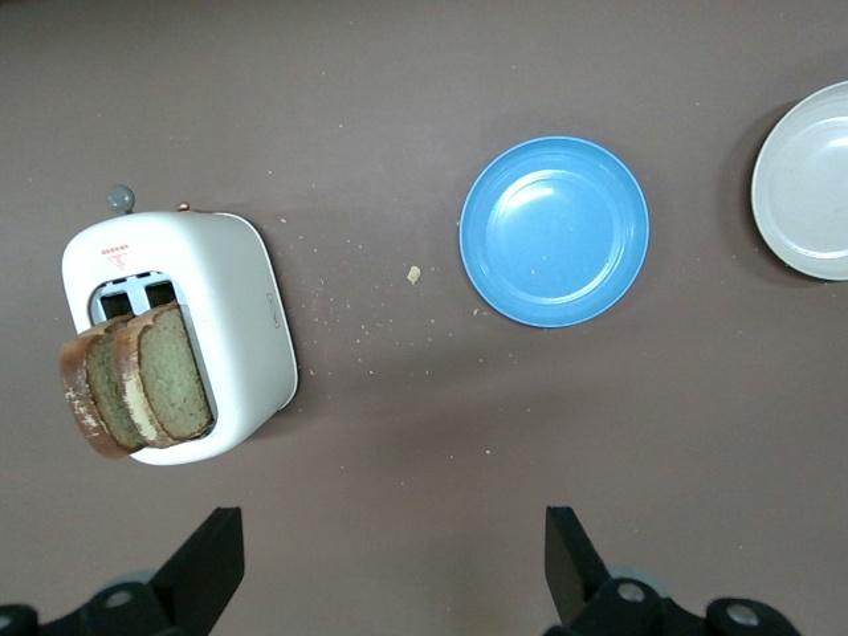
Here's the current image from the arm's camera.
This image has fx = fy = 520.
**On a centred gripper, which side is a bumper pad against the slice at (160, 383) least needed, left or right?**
right

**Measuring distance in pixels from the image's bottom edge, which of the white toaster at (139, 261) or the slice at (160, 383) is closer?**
the slice

